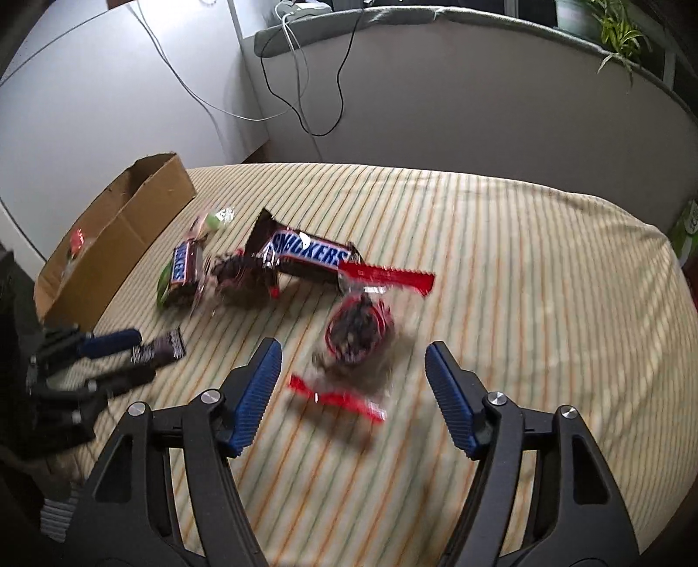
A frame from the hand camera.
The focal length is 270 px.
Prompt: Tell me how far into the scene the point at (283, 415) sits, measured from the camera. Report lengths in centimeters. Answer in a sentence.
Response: Along the camera's viewing axis, the point at (283, 415) is 13.2 cm out.

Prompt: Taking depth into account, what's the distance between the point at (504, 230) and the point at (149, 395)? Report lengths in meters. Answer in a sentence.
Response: The straight-line distance between the point at (504, 230) and the point at (149, 395) is 0.297 m.

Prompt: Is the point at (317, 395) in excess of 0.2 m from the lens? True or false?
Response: false

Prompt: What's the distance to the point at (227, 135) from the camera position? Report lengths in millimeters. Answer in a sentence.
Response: Looking through the camera, the point at (227, 135) is about 538 mm away.

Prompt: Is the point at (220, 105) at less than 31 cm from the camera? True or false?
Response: false

